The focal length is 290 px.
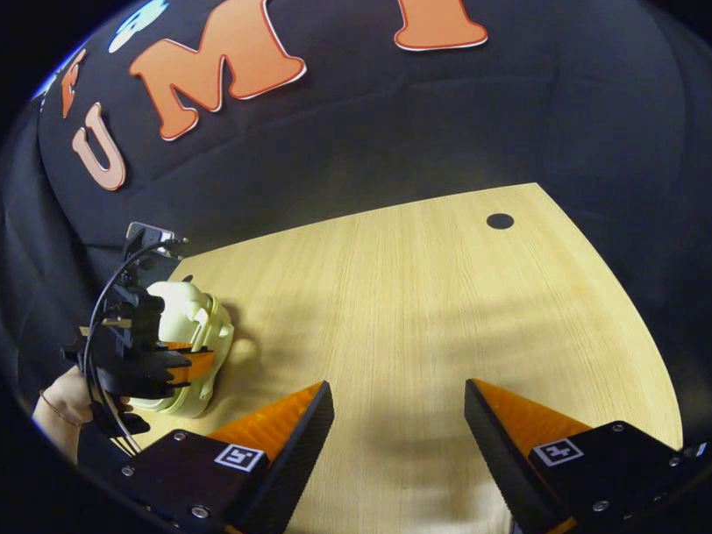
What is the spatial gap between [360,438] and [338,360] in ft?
0.447

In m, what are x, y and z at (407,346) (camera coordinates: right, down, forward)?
(0.068, 0.125, 0.369)

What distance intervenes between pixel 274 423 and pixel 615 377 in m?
0.376

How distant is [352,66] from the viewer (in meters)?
0.356

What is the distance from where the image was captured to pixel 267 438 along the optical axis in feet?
0.296

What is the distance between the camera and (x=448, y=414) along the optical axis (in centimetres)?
27.7

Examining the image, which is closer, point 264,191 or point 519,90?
point 519,90

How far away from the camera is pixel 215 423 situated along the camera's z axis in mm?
361

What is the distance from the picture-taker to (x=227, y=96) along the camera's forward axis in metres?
0.395

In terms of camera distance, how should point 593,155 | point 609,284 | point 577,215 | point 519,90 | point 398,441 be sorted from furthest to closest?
point 577,215
point 593,155
point 519,90
point 609,284
point 398,441

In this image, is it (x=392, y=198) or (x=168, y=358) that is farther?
(x=392, y=198)

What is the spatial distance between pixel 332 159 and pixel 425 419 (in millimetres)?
529

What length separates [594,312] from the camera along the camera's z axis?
28.7 centimetres

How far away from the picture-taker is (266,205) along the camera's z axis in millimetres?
642

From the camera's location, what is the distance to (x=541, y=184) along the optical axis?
0.521 m

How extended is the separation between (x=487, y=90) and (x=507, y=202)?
269 mm

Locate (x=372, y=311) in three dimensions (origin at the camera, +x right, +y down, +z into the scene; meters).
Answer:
(0.025, 0.080, 0.439)

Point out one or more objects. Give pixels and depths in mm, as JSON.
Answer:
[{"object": "table", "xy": [423, 311], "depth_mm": 404}]
